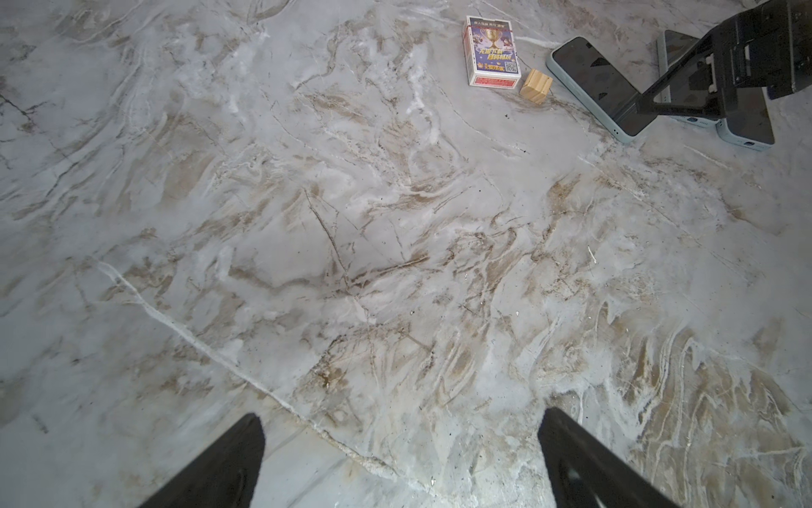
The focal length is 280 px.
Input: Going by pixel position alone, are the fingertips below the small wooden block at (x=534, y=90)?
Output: yes
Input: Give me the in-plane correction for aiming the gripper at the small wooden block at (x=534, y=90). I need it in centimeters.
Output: 16.9 to the right / 11.3 up
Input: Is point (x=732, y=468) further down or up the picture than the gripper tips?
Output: down
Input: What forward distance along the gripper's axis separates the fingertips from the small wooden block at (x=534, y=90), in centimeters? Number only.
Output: 33.9
